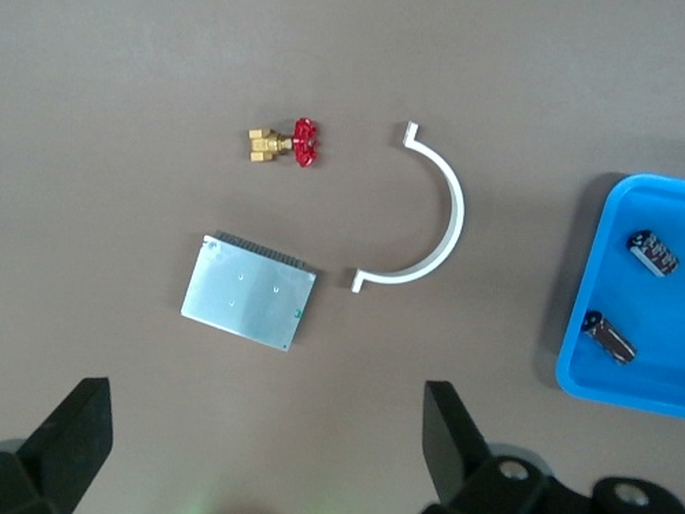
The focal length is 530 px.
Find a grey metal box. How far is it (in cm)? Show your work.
Pixel: (248, 291)
Opposite edges: (193, 270), (304, 310)
Span in the image = sqrt((304 - 193)^2 + (310 - 270)^2) = 118 px
True span: about 13.1 cm
Distance from the camera = focal length * true span / span in the image = 530 * 13.1 / 118 = 58.8 cm
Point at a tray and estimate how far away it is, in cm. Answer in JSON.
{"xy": [625, 285], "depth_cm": 60.4}
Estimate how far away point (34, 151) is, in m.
0.613
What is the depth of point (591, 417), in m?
0.640
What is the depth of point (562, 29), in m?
0.559
